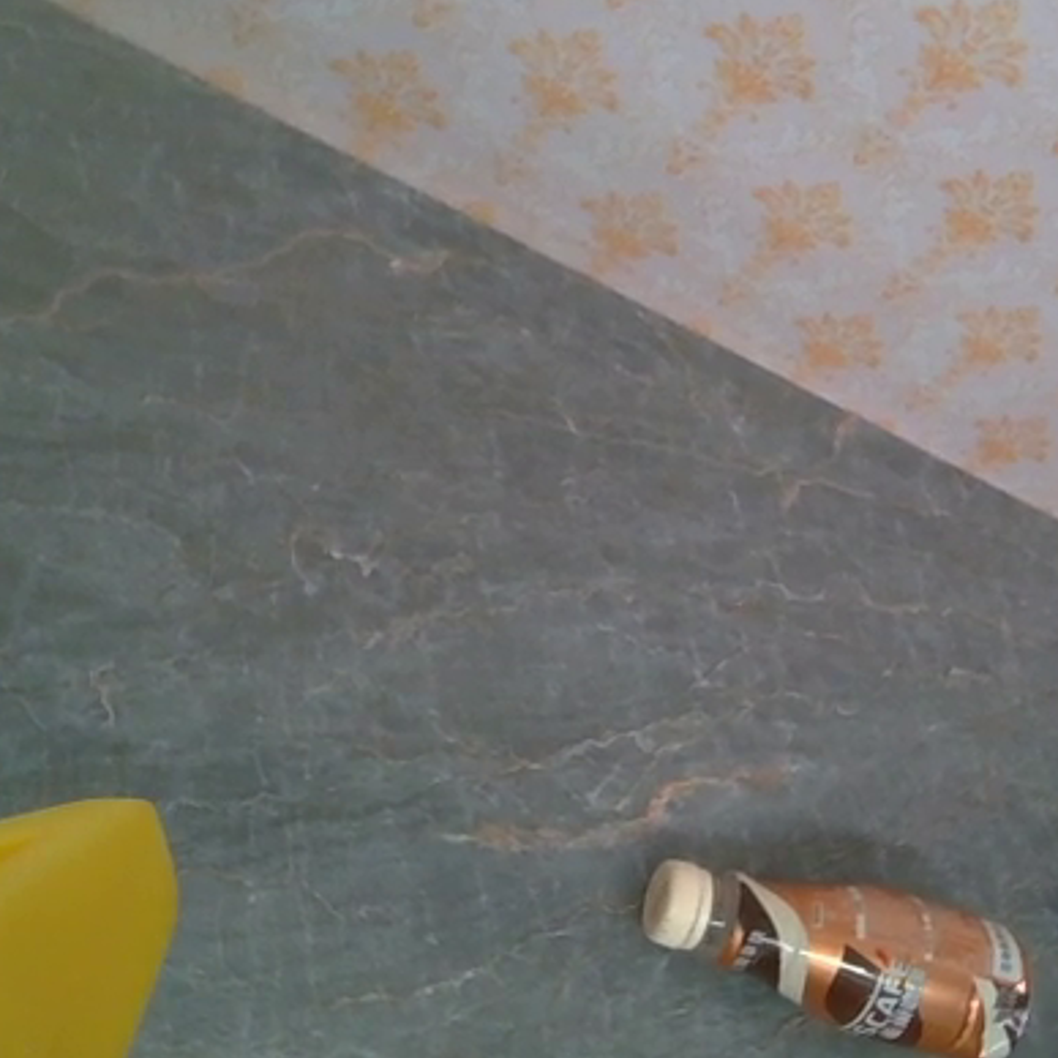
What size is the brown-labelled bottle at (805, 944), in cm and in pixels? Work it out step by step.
Physical size ≈ 16.6 cm
Edges: (643, 902), (1026, 1001)
Size in the image = √((1026 − 643)² + (1001 − 902)²) = 396 px
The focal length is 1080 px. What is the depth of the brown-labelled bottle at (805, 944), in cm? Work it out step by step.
Depth = focal length × physical size ÷ size in the image = 1080 × 16.6 ÷ 396 = 45.3 cm
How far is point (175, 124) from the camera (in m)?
0.50
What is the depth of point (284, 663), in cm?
41.1
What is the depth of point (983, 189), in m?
0.54
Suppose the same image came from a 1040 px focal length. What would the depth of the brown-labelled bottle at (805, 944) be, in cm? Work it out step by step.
Depth = focal length × physical size ÷ size in the image = 1040 × 16.6 ÷ 396 = 43.6 cm
